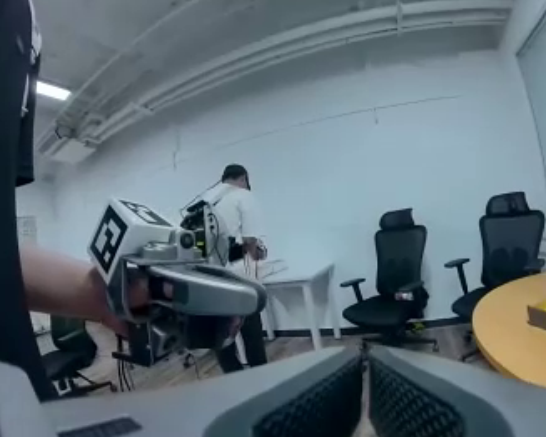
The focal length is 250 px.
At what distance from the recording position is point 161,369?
237.0 centimetres

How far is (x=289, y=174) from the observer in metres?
2.587

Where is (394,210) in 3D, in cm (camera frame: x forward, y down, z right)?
(193.8, -6.9, 100.4)

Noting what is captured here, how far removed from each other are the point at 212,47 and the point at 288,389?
3.485m

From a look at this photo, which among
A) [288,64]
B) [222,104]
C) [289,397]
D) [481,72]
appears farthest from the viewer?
[222,104]

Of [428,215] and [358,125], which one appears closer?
[428,215]

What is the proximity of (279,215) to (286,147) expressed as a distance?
0.705 metres

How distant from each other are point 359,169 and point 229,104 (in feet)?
5.890

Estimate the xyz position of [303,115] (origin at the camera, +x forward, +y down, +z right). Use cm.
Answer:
(253.7, -105.8, 26.3)

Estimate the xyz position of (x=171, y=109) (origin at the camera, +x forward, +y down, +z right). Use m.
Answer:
(3.548, -1.480, -1.481)

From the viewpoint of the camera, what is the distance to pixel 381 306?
1680mm

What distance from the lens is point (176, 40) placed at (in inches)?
109.63

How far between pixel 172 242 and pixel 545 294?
1.069 metres

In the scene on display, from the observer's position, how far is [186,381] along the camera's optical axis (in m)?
2.075

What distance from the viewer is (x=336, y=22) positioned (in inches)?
70.64

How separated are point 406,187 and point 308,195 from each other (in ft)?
3.134

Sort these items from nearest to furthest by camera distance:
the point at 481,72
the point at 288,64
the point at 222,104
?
the point at 481,72 → the point at 288,64 → the point at 222,104

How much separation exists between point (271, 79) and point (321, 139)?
998mm

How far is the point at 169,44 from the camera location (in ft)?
9.308

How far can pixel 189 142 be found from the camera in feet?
10.886

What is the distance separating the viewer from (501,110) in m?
1.524

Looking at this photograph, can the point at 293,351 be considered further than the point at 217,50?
No

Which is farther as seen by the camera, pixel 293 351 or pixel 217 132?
pixel 217 132
